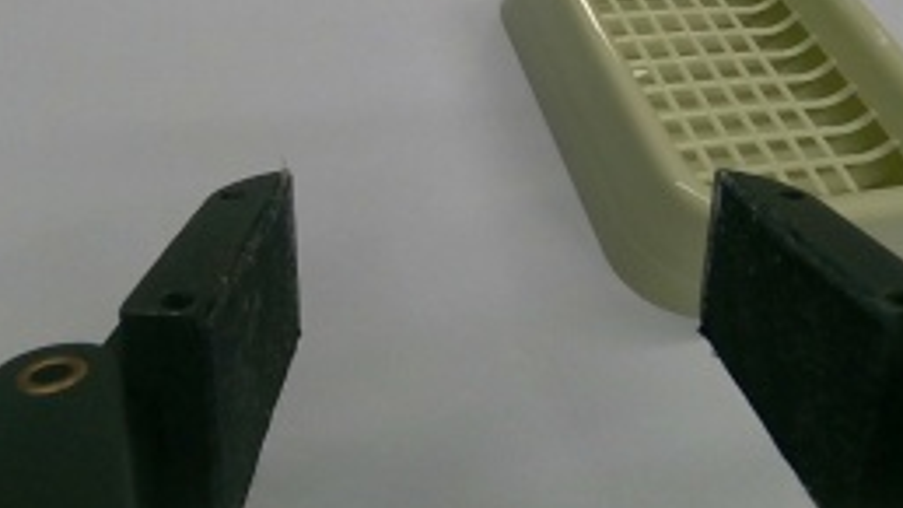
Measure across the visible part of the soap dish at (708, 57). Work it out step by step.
Real size ≈ 9.2 cm
Edges: (565, 154), (872, 17)
Size in the image = √((872 - 565)² + (154 - 17)²) = 336 px
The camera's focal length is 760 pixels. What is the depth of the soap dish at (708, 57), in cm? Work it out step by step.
Distance from the camera = focal length · real size / size in the image = 760 · 9.2 / 336 = 20.8 cm
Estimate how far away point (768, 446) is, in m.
0.156
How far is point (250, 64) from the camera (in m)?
0.208
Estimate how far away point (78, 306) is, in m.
0.157
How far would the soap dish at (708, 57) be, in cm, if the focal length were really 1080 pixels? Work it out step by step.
Distance from the camera = focal length · real size / size in the image = 1080 · 9.2 / 336 = 29.6 cm
